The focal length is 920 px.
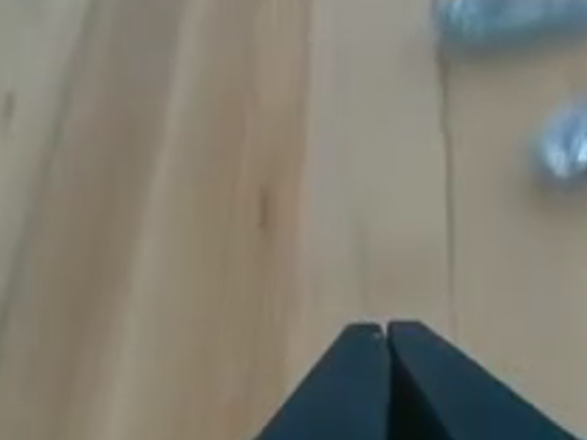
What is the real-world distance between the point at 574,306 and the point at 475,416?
7.18 inches

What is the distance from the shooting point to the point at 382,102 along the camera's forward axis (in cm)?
29.8

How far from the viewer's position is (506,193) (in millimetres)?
275

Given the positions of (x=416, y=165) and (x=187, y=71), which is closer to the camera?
(x=416, y=165)

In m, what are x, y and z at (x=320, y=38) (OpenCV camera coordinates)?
(0.009, -0.063, 0.317)

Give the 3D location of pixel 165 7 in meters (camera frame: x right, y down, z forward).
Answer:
(-0.046, -0.077, 0.327)

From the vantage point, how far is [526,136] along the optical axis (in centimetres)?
28.9

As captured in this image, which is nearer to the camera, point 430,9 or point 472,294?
point 472,294

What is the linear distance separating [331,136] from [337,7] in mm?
64

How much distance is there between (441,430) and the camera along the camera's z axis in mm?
78

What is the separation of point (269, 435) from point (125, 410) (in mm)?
164

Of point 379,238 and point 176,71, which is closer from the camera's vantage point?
point 379,238

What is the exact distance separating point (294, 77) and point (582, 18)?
0.346 feet

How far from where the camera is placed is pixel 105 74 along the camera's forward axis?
30.5cm

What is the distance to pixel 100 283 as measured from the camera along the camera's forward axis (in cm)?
25.4

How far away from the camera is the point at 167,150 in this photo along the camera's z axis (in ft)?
0.934

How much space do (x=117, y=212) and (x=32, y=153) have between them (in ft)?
0.121

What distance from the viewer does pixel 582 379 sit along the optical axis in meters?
0.237

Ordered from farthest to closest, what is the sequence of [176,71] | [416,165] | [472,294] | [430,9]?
[430,9] > [176,71] > [416,165] > [472,294]

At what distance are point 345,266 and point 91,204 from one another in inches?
3.04

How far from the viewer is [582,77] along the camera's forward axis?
0.306 m

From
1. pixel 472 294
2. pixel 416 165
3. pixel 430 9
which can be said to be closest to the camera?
pixel 472 294

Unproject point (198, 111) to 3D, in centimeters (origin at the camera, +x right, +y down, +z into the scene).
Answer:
(-3.0, -3.5, 29.5)
